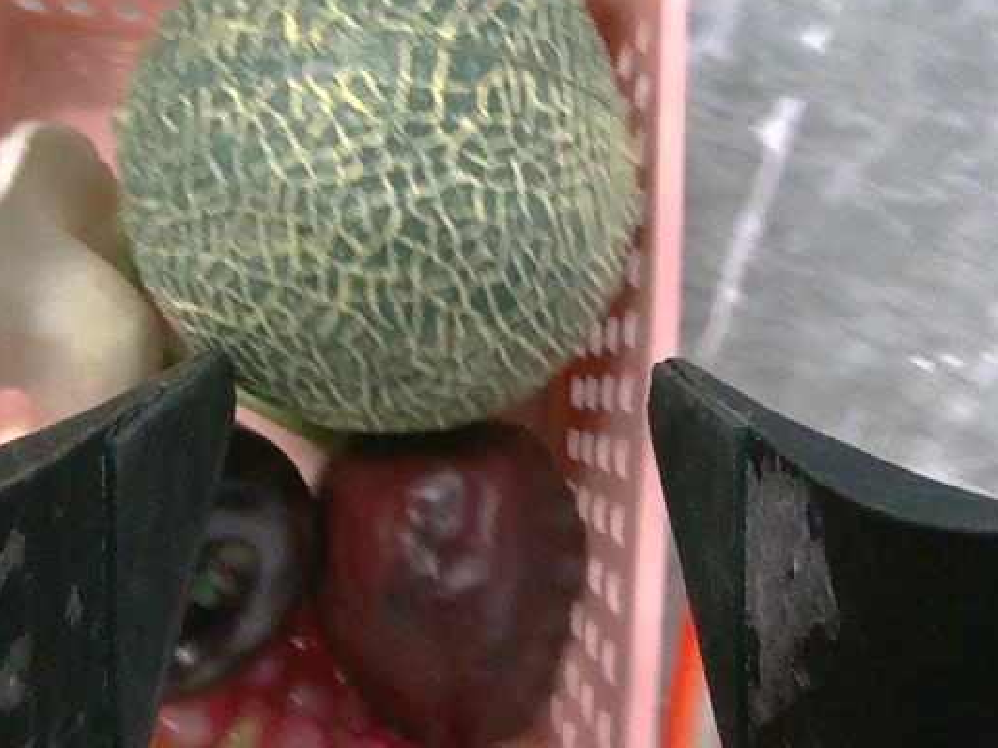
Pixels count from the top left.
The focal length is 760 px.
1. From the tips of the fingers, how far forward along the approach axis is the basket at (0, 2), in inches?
5.0 in
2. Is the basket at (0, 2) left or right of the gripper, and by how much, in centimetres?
left 14.0 cm
